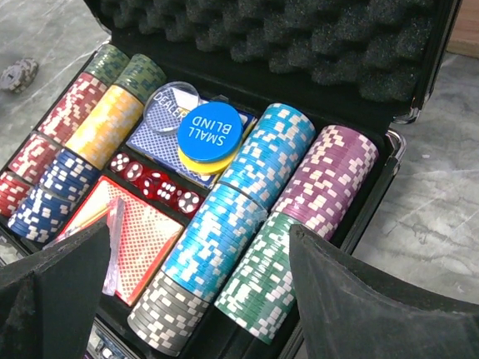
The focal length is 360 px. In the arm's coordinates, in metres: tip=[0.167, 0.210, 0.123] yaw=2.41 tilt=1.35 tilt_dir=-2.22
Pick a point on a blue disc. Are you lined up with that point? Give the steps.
Blue disc: pixel (211, 127)
Spot straight below the gripper: (244, 270)
Gap right in the image ≈ -0.022 m
Gap up in the image ≈ 0.108 m
Image right, in the arm's axes = (cos(yaw), sin(yaw)) = (cos(2.41), sin(2.41)) = (-0.744, 0.668)
Image up, in the arm's axes = (-sin(yaw), cos(yaw)) = (-0.668, -0.744)
Move = gap right × image right + gap up × image up = -0.022 × (-0.744, 0.668) + 0.108 × (-0.668, -0.744) = (-0.056, -0.095) m
New position = tip + move = (0.167, 0.210) + (-0.056, -0.095) = (0.111, 0.115) m
Distance to move = √((-0.056)² + (-0.095)²) = 0.110 m
Lined up (within 0.02 m)? 0.110 ≥ 0.02, so no
